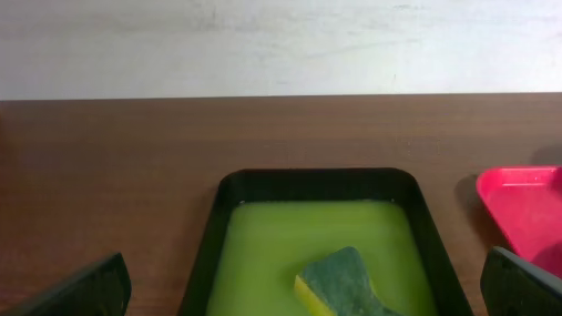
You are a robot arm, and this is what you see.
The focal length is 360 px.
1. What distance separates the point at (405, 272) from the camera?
29.4 cm, roughly.
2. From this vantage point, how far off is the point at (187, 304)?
About 25.0 cm.
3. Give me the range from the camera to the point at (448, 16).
53.5 cm.
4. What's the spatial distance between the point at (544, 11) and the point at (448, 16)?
Best guess: 15.2 cm.
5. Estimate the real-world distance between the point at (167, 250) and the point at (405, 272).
Straight line: 21.0 cm.
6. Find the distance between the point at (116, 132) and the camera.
Looks like 54.5 cm.
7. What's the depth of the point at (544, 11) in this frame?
The camera is 52.0 cm from the point at (544, 11).
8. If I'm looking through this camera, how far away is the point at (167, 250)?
Its depth is about 33.9 cm.
